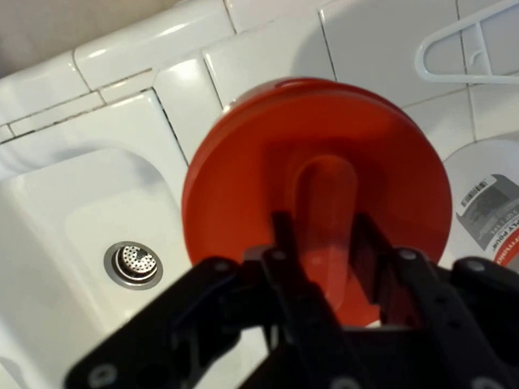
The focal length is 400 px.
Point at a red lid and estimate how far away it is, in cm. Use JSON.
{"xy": [314, 152], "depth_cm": 15.1}
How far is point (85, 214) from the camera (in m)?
0.700
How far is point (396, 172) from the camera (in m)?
0.156
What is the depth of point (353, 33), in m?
0.349
